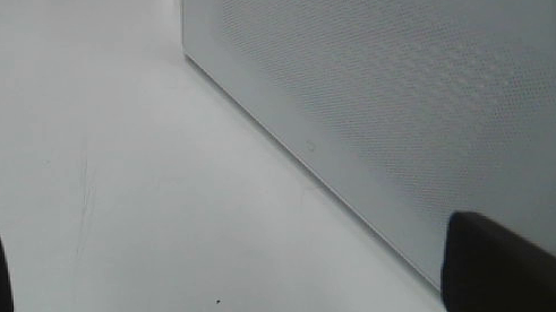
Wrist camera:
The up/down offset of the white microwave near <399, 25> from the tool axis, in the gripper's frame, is 1.4cm up.
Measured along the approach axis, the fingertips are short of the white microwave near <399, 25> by 21.1cm.
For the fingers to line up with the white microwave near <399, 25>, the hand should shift 9.8cm to the right.
